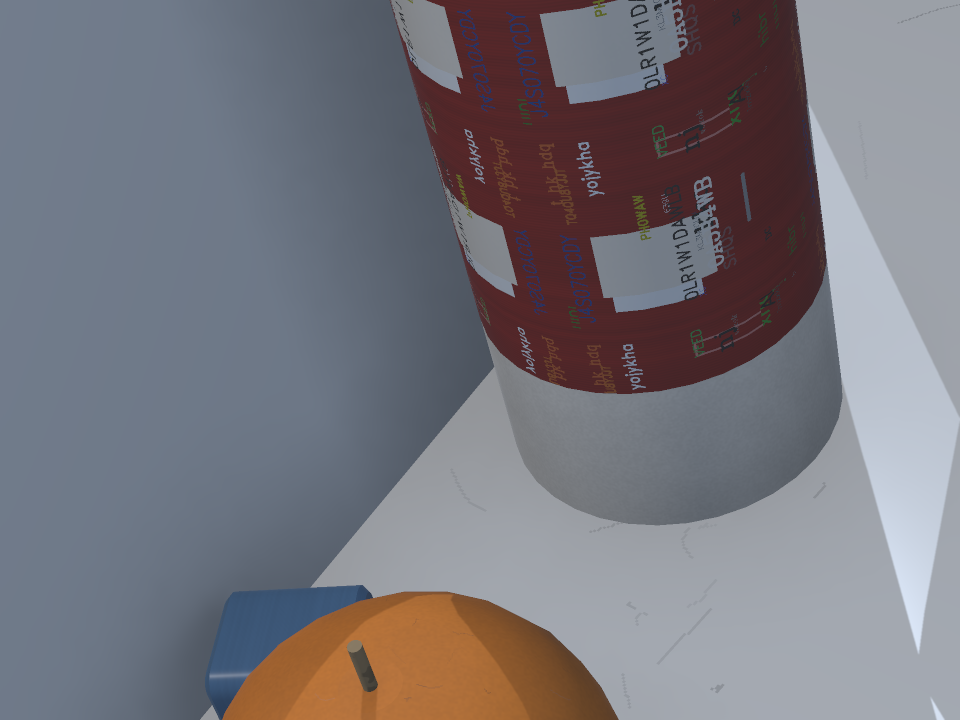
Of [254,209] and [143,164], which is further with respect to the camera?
[254,209]

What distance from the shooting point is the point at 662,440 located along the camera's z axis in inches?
15.79

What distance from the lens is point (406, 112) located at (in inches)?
16.28

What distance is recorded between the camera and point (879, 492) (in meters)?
0.41

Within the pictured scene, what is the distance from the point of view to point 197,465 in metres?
0.39

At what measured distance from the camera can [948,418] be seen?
42.4cm

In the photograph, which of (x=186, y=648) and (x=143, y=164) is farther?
(x=186, y=648)

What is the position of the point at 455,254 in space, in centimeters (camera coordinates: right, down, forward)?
(-0.6, -2.4, 44.2)

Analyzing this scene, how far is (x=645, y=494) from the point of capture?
1.355 ft

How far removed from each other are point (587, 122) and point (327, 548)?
0.424ft

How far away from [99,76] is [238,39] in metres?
0.04

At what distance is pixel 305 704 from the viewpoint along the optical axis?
314 mm

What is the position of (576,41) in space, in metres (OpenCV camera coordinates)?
(0.017, -0.055, 0.336)

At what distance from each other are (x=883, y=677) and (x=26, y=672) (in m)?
0.16

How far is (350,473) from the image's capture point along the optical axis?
42.9cm

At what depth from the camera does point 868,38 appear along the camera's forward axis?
0.54 m

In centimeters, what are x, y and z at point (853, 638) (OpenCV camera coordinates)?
(7.5, 5.6, 38.6)

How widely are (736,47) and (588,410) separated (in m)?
0.09

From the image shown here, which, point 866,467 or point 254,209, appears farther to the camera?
point 866,467

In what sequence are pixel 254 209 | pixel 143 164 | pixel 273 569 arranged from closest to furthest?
1. pixel 143 164
2. pixel 254 209
3. pixel 273 569

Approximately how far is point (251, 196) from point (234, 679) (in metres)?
0.10

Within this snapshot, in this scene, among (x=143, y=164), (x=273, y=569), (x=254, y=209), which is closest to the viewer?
(x=143, y=164)

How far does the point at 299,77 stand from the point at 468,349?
0.10 metres
